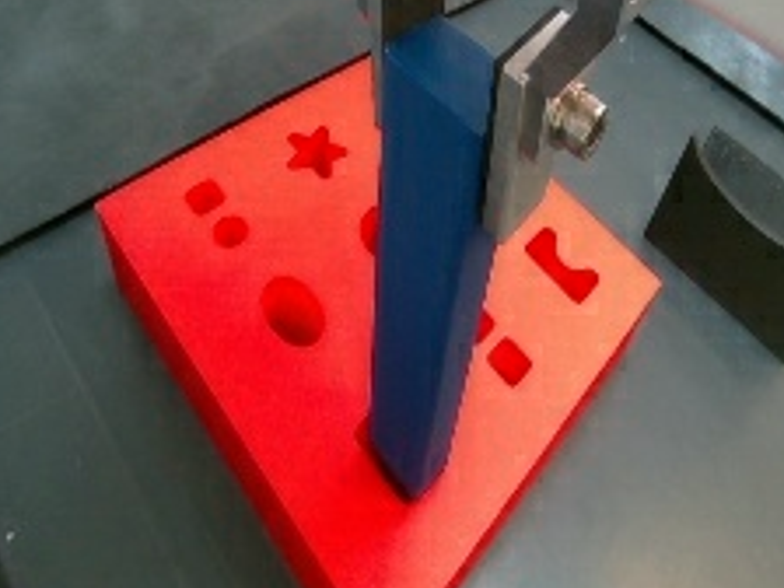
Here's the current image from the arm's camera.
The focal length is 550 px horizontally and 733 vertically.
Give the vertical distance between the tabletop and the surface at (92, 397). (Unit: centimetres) It's 0.0 centimetres up.
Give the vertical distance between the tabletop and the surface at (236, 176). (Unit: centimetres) Its height is 5.0 centimetres.
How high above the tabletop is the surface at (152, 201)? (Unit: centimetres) Its height is 4.9 centimetres.
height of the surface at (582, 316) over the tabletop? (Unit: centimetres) It's 4.9 centimetres up.
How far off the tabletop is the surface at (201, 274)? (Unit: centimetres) Its height is 4.9 centimetres.
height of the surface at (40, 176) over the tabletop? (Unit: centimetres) Its height is 2.2 centimetres.
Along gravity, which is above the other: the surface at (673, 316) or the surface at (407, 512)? It's the surface at (407, 512).
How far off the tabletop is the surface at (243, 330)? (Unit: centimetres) It's 4.9 centimetres up.
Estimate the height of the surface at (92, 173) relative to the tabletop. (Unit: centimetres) Its height is 1.6 centimetres.
